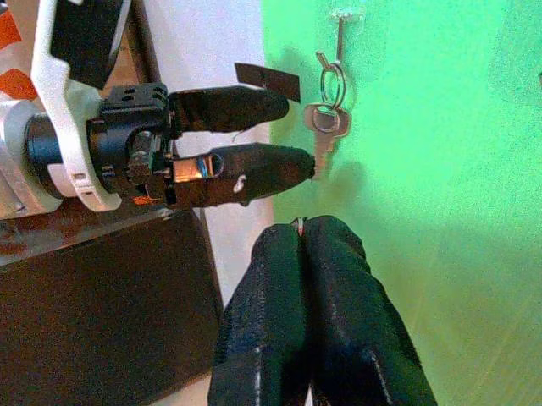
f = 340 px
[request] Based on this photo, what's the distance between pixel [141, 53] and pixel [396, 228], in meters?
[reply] 0.657
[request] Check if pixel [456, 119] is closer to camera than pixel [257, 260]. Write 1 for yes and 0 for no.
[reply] 0
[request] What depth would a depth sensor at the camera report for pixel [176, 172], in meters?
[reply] 0.153
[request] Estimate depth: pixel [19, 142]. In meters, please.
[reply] 0.158
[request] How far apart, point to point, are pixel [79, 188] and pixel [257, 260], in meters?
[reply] 0.123
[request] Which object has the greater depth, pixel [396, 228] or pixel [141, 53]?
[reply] pixel [141, 53]
